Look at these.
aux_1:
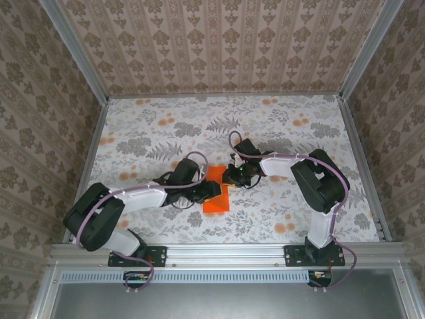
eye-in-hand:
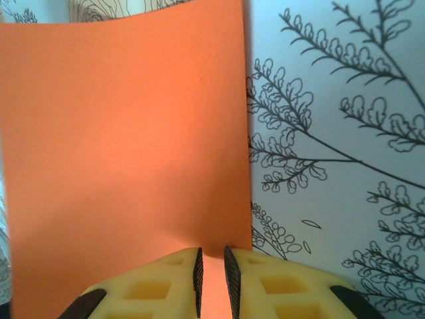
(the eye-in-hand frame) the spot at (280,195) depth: 2.8 inches
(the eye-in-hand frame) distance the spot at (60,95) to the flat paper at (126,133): 1.4 inches
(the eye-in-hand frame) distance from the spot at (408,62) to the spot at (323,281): 2.0 inches
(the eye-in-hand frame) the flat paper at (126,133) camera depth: 3.6 inches
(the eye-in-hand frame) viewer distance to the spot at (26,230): 5.4 inches
